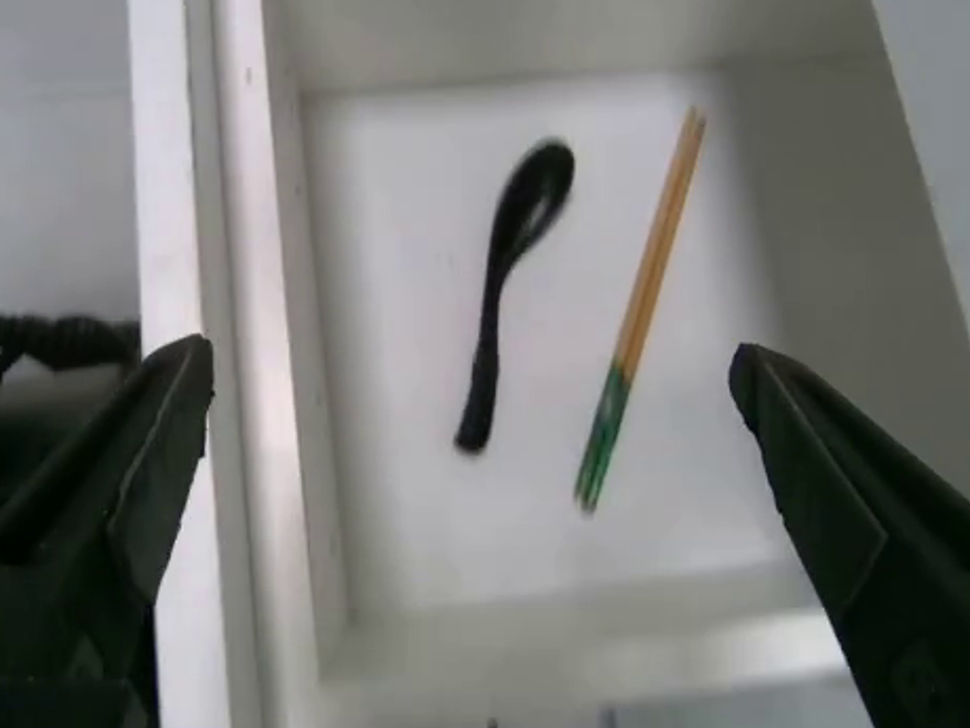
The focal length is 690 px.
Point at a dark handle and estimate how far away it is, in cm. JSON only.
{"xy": [477, 420], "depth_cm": 33.0}
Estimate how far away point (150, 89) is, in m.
0.226
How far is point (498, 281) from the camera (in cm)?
33.9
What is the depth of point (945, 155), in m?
0.193
